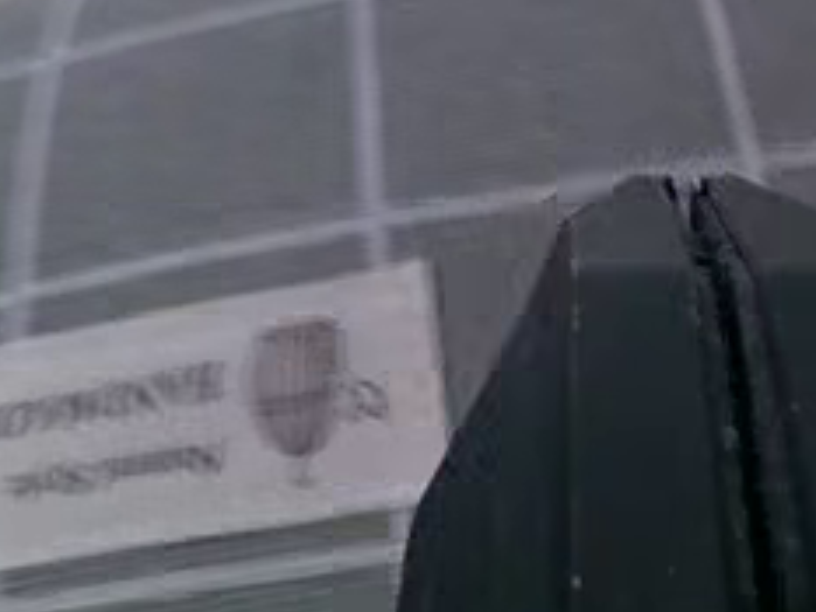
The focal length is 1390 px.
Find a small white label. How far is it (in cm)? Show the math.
Position in the image: (257, 410)
Edge pixels: (146, 315), (184, 535)
Size in pixels = √((184 - 146)² + (535 - 315)²) = 223 px
Actual size ≈ 2.2 cm
Distance from the camera = focal length · actual size / size in pixels = 1390 · 2.2 / 223 = 13.7 cm
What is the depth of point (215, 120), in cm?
15.5
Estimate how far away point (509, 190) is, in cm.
14.0
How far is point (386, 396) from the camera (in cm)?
13.1
